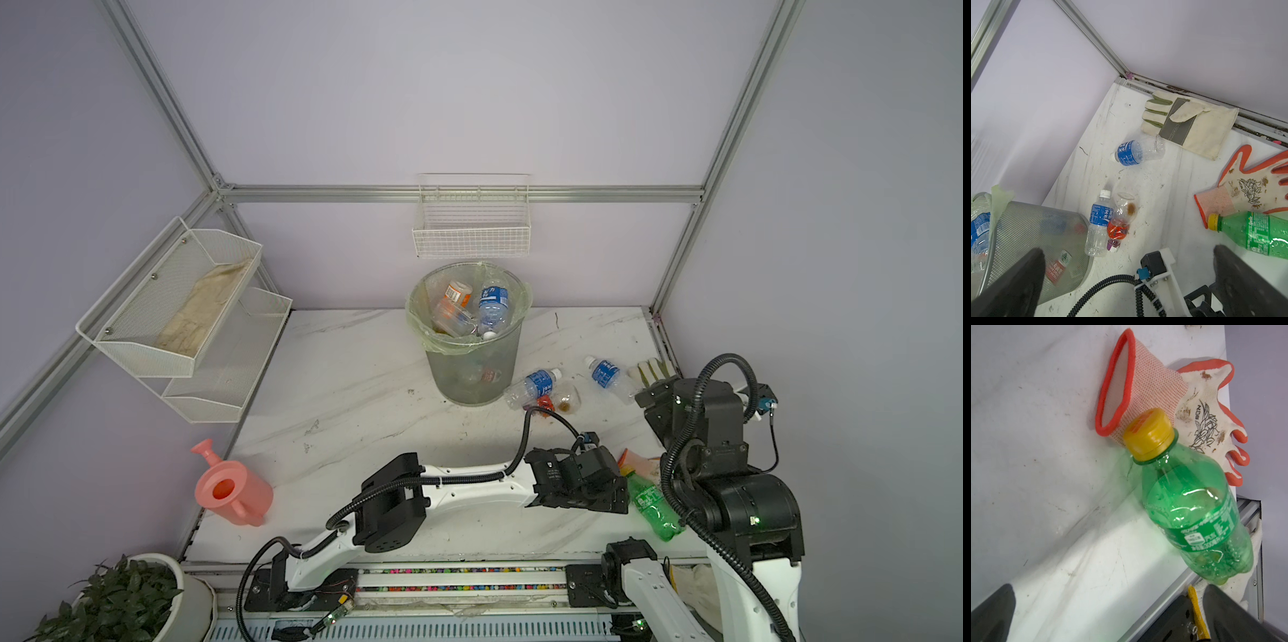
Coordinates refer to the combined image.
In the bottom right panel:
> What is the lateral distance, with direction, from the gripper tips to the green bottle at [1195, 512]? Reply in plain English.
Measured sideways from the fingers, the position of the green bottle at [1195, 512] is 5 centimetres right.
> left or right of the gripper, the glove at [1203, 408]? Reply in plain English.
The glove at [1203, 408] is positioned to the gripper's right.
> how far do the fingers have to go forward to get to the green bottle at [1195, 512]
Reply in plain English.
Projected onto the approach axis, the distance from the fingertips to the green bottle at [1195, 512] comes to 3 centimetres.
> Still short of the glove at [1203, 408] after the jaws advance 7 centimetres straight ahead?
Yep
